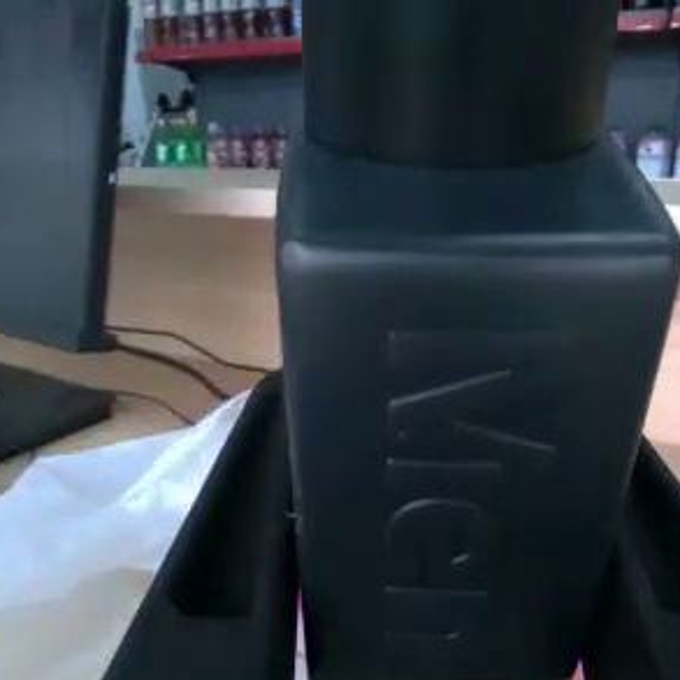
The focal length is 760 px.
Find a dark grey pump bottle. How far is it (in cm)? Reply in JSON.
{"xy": [481, 242], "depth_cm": 6.2}
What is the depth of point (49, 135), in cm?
40.9
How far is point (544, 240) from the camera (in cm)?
6.2
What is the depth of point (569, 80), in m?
0.066
